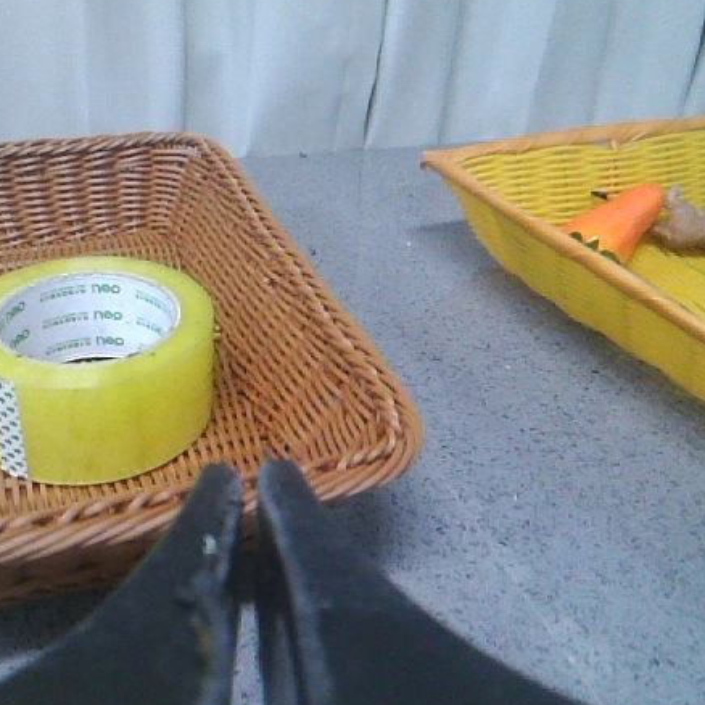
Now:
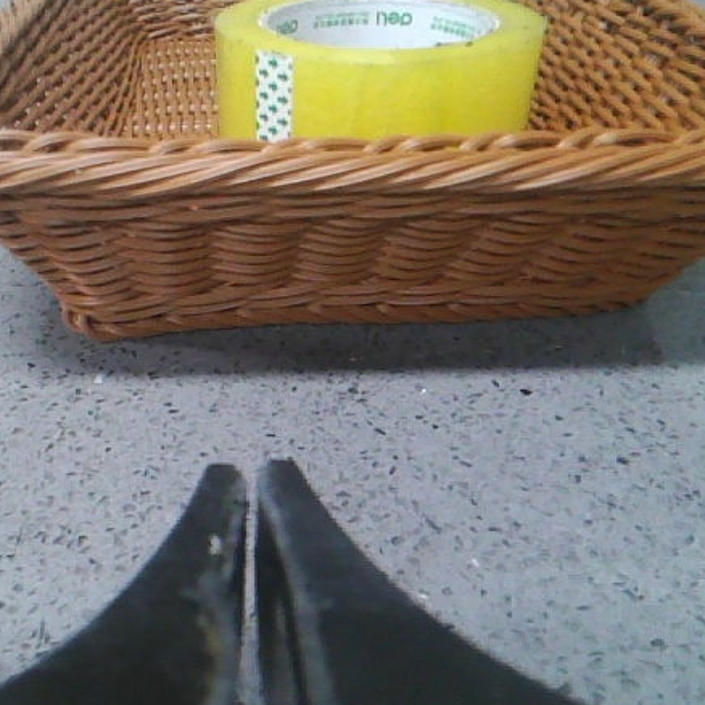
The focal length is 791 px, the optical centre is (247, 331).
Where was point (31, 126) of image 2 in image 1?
out of view
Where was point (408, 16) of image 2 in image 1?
[116, 288]
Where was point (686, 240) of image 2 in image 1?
hidden
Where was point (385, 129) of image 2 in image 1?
[95, 428]
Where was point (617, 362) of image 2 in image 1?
hidden
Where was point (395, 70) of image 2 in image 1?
[96, 390]
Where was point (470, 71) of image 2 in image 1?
[155, 379]
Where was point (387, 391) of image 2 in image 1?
hidden
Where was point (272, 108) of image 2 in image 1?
[4, 413]
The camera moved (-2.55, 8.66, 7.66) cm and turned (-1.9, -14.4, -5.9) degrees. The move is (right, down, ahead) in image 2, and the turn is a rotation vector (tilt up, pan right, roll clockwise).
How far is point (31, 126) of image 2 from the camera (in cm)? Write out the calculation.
Match in image 1: out of view, so can't triangulate
Depth ≈ 25.3 cm
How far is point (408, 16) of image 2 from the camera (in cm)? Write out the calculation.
Match in image 1: (116, 288)
Lens distortion: small
Corrected for the turn = (116, 288) rotated by (1.9, 14.4, 5.9) degrees = (322, 259)
Disparity in y = 259 − 16 = 243 px
Pixels from centre = 259 − 331 = -72 px
Depth = (focal length × move down − pixels from centre × move ahead) ÷ disparity = (791 × 8.66 − (-72) × 7.66) ÷ 243 = (6850.06 − (-551.52)) ÷ 243 = 7401.58 ÷ 243 = 30.5 cm
